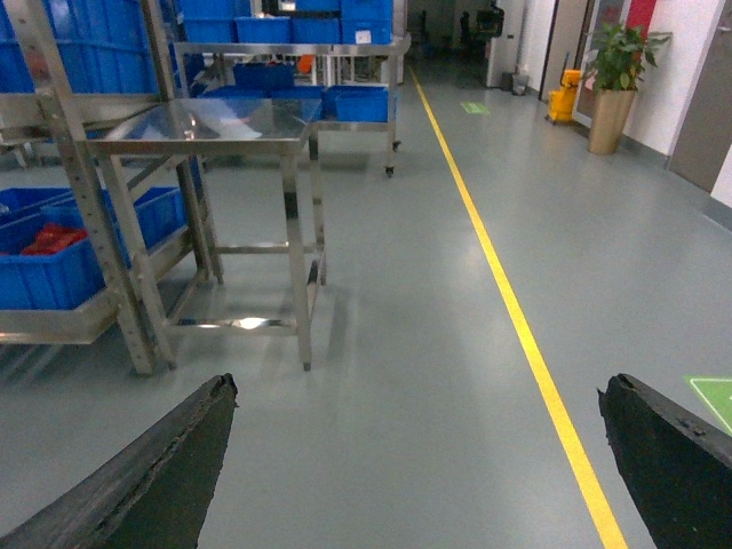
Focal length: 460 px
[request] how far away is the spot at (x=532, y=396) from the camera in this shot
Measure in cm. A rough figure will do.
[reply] 147 centimetres
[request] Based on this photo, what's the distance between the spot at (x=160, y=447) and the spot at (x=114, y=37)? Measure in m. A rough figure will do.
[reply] 1.78 metres
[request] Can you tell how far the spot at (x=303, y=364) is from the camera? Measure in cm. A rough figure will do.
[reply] 156 centimetres
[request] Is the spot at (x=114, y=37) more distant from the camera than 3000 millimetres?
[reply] No
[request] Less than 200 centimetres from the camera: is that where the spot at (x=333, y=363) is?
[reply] Yes
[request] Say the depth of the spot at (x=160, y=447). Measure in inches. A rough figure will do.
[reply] 3 inches
